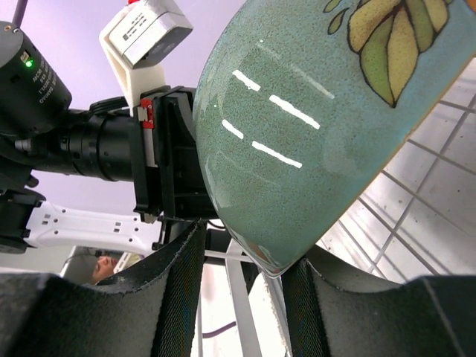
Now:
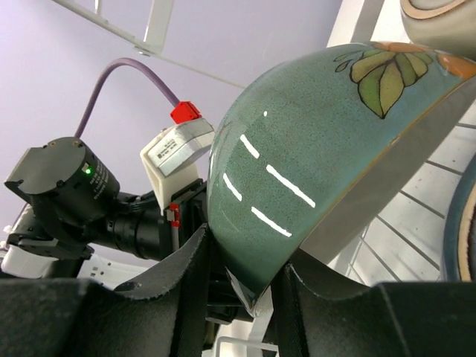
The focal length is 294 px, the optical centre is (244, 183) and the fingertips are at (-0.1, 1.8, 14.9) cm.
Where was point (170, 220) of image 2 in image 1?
[142, 120]
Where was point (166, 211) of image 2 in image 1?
[136, 109]
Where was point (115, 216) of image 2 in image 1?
[69, 129]
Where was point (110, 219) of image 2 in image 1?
[63, 133]
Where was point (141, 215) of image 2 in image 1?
[102, 127]
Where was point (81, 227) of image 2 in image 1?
[24, 142]
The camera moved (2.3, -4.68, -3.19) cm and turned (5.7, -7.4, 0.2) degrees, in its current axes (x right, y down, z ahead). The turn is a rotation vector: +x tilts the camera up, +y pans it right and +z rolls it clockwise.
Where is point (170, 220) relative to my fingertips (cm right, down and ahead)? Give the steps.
In image 1: (142, 120)
Lens distortion: small
Without the rotation = (142, 120) rotated by (-5.7, 7.4, -0.2) degrees = (184, 152)
Shift in y = 152 - 220 = -68 px
Pixels from centre = 152 - 183 = -31 px
Depth = (focal length * move down - pixels from centre * move ahead) / shift = (294 * (-4.68) - (-31) * (-3.19)) / (-68) = (-1375.92 - 98.89) / (-68) = -1474.81 / (-68) = 21.7 cm
Right of the camera = (x - centre x) * depth / focal length = (170 - 244) * 21.7 / 294 = -5.5 cm
Down from the camera = (y - centre y) * depth / focal length = (220 - 183) * 21.7 / 294 = 2.7 cm
From the fingertips = (right, down, depth) - fingertips = (-5.5, 2.7, 21.7) - (-0.1, 1.8, 14.9) = (-5.4, 0.9, 6.8) cm
If I closed now, would that point be between the fingertips? no
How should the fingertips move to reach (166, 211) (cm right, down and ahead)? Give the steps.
In image 1: (136, 109)
Lens distortion: small
Without the rotation = (136, 109) rotated by (-5.7, 7.4, -0.2) degrees = (179, 142)
Shift in y = 142 - 211 = -69 px
Pixels from centre = 142 - 183 = -41 px
Depth = (focal length * move down - pixels from centre * move ahead) / shift = (294 * (-4.68) - (-41) * (-3.19)) / (-69) = (-1375.92 - 130.79) / (-69) = -1506.71 / (-69) = 21.8 cm
Right of the camera = (x - centre x) * depth / focal length = (166 - 244) * 21.8 / 294 = -5.8 cm
Down from the camera = (y - centre y) * depth / focal length = (211 - 183) * 21.8 / 294 = 2.1 cm
From the fingertips = (right, down, depth) - fingertips = (-5.8, 2.1, 21.8) - (-0.1, 1.8, 14.9) = (-5.7, 0.3, 6.9) cm
If I closed now, would that point be between the fingertips? no
